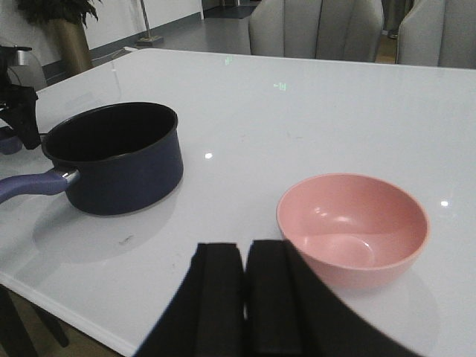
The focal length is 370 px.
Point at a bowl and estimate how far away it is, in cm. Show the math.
Position in the image: (354, 226)
Endpoints: (307, 178), (402, 273)
Size in the image = sqrt((402 - 307)^2 + (273 - 178)^2) = 134 px
Physical size: about 13.0 cm
Distance from the camera = focal length * physical size / size in the image = 370 * 13.0 / 134 = 35.9 cm
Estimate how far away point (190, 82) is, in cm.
87.0
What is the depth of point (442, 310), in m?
0.316
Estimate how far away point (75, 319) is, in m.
0.335
